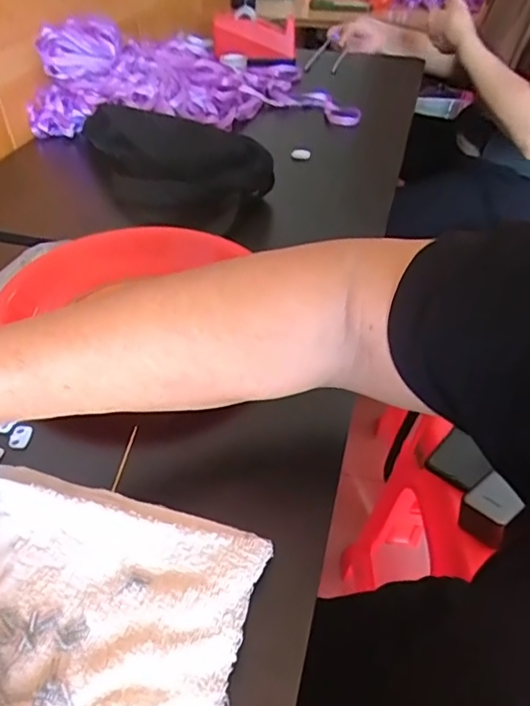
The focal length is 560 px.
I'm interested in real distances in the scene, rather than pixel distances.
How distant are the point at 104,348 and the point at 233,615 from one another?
0.147 metres

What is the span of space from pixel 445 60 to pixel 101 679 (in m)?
1.183

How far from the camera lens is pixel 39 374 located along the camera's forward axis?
26.6cm

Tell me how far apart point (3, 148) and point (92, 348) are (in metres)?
0.582

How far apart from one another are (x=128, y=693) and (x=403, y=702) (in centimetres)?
25.7

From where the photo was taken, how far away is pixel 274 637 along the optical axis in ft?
0.923

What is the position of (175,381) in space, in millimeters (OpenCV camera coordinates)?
(-47, 15, 293)

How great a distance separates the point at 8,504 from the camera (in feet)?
1.031

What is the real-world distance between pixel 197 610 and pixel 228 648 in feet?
0.075

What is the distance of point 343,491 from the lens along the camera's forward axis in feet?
4.077

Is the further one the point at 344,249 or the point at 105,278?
the point at 105,278

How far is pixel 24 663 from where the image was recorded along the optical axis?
25.0cm

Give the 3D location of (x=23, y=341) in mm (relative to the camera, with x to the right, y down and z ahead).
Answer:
(-118, -5, 268)

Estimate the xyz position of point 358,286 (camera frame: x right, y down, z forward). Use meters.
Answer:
(0.047, -0.034, 0.290)

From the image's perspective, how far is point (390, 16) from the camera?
1336 mm

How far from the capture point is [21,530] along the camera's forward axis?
12.08 inches

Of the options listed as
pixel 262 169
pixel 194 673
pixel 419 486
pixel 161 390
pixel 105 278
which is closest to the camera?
pixel 194 673

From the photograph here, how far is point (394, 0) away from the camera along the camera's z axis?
1346 millimetres

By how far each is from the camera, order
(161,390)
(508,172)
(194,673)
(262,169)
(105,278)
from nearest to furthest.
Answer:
(194,673) → (161,390) → (105,278) → (262,169) → (508,172)

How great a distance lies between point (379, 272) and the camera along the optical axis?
29.0cm

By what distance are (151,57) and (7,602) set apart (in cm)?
70.9

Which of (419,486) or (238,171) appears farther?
(419,486)

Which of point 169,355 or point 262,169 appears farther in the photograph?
point 262,169
